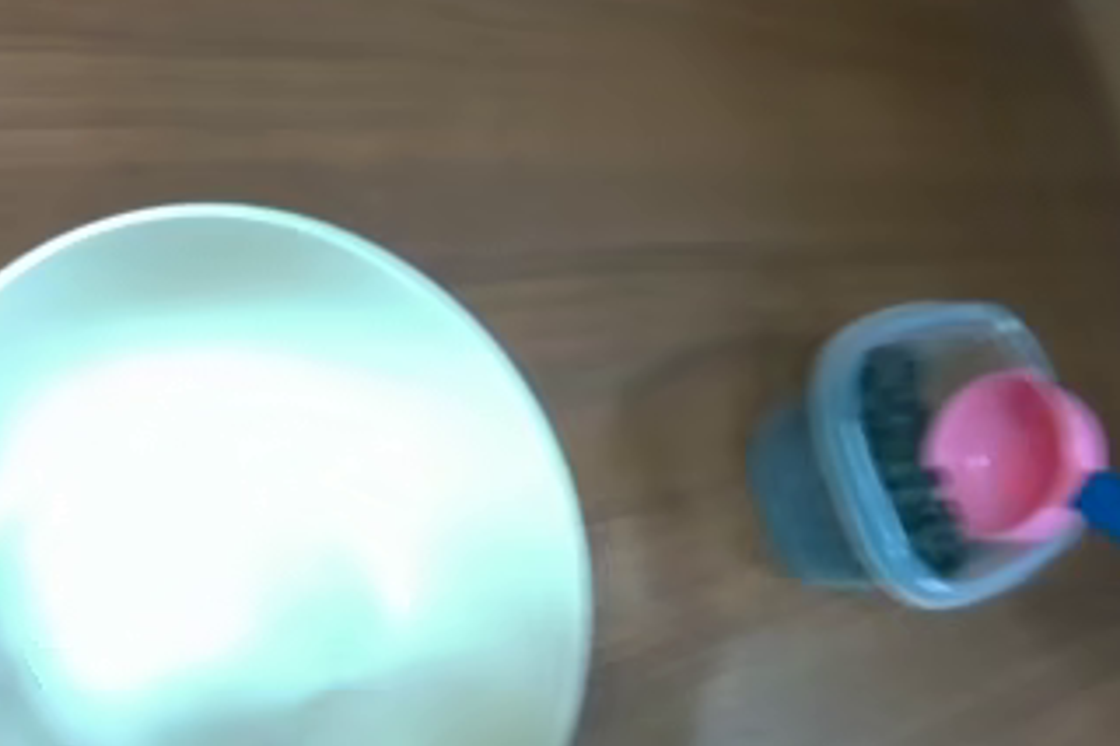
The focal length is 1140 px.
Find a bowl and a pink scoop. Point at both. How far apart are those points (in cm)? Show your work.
Bowl: at (222, 569), depth ≈ 31.6 cm
Pink scoop: at (1016, 436), depth ≈ 46.6 cm
Offset across the image ≈ 28.9 cm
Depth offset = 46.6 - 31.6 = 15.0 cm
Distance = √(offset across the image² + depth offset²) = √(28.9² + 15.0²) = 32.6 cm
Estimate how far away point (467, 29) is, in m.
0.47
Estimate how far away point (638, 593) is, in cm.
44.1
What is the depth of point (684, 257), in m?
0.51
